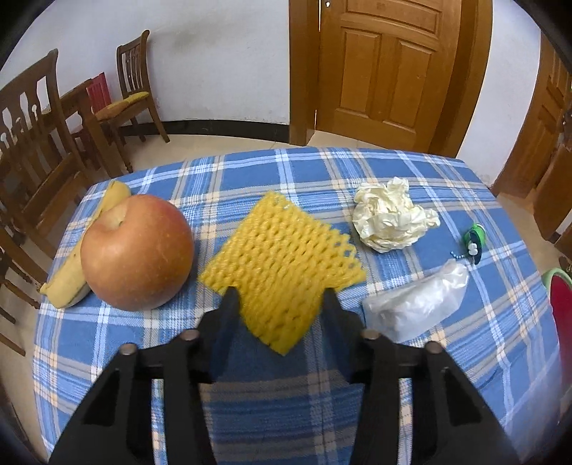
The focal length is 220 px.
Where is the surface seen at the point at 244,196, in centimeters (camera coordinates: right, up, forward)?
(-3.3, 3.4, 18.3)

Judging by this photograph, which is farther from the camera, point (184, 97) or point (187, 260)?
point (184, 97)

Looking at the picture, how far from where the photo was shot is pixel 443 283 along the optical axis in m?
0.10

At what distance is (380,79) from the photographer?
3.046ft

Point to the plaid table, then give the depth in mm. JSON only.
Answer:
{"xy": [250, 376], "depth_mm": 102}

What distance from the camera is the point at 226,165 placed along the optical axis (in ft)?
0.69

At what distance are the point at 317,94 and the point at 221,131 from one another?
679mm

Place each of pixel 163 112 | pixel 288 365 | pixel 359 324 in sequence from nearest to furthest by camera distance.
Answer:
pixel 359 324, pixel 288 365, pixel 163 112

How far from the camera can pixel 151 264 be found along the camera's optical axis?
0.09m

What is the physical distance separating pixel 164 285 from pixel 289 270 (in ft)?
0.23

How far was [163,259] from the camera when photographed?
0.10 metres

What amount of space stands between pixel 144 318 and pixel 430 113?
4.881 ft

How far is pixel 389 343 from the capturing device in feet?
0.23

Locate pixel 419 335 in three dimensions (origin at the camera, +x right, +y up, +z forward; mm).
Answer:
(87, -63, 111)

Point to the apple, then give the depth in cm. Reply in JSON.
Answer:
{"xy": [138, 252], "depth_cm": 8.9}

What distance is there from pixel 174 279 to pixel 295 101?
1.20m

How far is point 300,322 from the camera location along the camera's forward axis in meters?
0.11

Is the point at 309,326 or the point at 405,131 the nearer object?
the point at 309,326

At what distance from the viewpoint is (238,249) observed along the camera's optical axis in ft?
0.43

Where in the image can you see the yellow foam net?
(282, 258)
